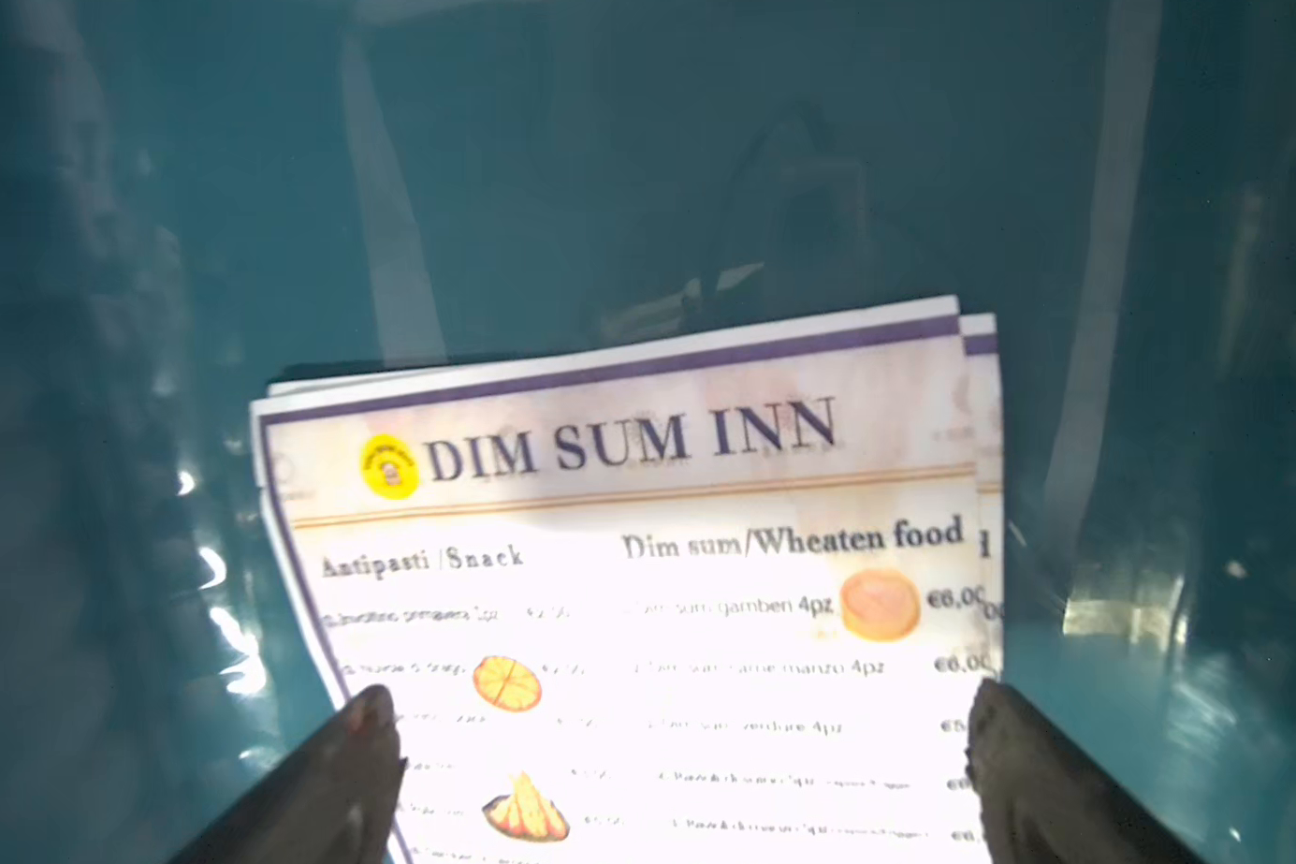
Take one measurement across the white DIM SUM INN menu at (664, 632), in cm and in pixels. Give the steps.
Physical size ≈ 14.9 cm
Endpoints: (310, 645), (999, 620)
Apparent size = √((999 - 310)² + (645 - 620)²) = 689 px
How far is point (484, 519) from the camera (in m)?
0.128
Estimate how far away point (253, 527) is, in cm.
14.3
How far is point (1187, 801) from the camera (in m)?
0.115
